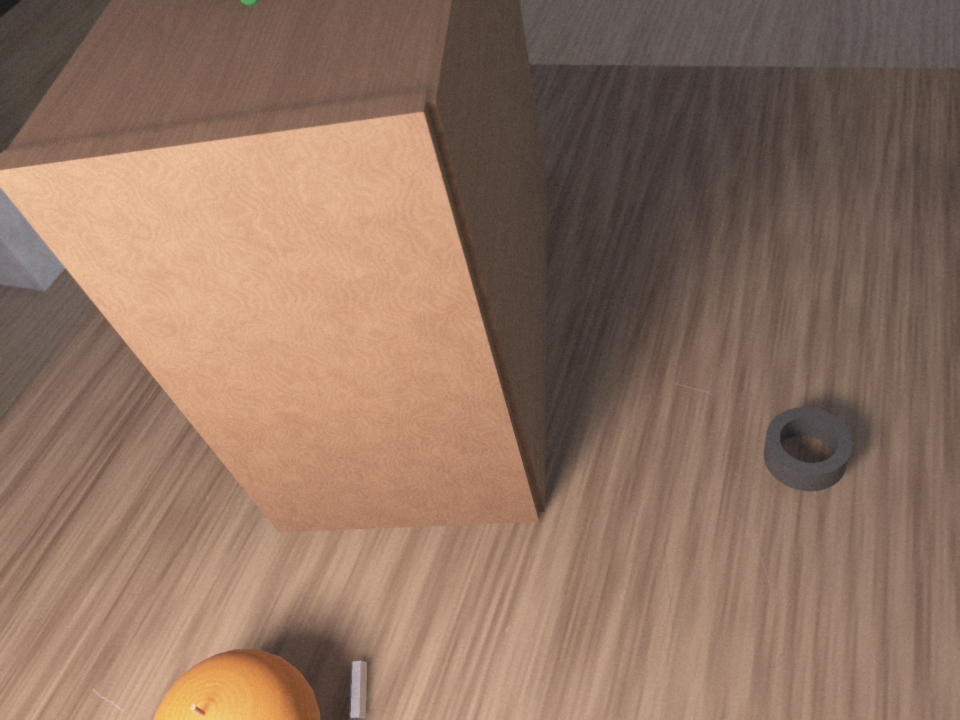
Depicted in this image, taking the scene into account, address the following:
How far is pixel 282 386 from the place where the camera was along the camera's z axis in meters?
0.403

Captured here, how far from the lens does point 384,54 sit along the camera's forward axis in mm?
307

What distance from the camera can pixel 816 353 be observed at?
53.7 centimetres

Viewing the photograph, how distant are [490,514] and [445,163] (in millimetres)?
256

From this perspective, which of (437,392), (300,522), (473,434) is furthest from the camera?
(300,522)

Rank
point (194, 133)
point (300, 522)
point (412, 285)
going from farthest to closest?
1. point (300, 522)
2. point (412, 285)
3. point (194, 133)

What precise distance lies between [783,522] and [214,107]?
37.2 centimetres

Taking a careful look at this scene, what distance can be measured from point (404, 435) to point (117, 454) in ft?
0.935

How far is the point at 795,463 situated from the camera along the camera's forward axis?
468 millimetres

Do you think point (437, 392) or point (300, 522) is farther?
point (300, 522)

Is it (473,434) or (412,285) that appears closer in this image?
(412,285)

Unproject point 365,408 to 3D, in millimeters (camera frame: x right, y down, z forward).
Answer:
(-59, 25, 414)

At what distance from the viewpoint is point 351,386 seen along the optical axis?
40.0 cm

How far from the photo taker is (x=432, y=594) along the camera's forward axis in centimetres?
48.0

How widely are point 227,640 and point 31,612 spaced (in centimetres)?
14.5

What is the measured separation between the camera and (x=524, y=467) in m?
0.452

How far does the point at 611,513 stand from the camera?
0.491m

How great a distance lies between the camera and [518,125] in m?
0.523

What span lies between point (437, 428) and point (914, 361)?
31.8 centimetres

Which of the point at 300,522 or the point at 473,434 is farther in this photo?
the point at 300,522

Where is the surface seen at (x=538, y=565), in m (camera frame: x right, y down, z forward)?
(0.035, 0.122, 0.479)

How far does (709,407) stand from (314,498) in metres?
0.258

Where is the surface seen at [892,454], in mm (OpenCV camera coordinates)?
(246, 56, 480)
